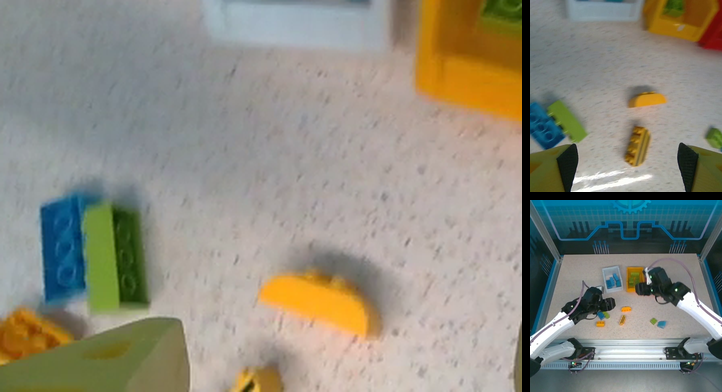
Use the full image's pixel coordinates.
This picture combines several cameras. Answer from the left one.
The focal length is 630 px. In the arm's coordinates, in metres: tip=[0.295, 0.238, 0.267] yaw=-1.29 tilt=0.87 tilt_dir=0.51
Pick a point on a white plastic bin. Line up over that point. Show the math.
White plastic bin: pixel (306, 20)
Going straight down, the gripper lands at: (480, 362)
Error right in the picture ≈ -0.080 m
Error up in the picture ≈ 0.188 m
Picture right, in the arm's axes = (cos(yaw), sin(yaw)) = (cos(-1.29), sin(-1.29)) = (0.277, -0.961)
Picture up, in the arm's axes = (-sin(yaw), cos(yaw)) = (0.961, 0.277)
Move = error right * picture right + error up * picture up = -0.080 * (0.277, -0.961) + 0.188 * (0.961, 0.277) = (0.159, 0.129) m
New position = tip + move = (0.295, 0.238) + (0.159, 0.129) = (0.454, 0.367) m
Length of the move = sqrt(0.159^2 + 0.129^2) = 0.205 m
Lined up before the move (within 0.02 m)? 0.205 >= 0.02, so no
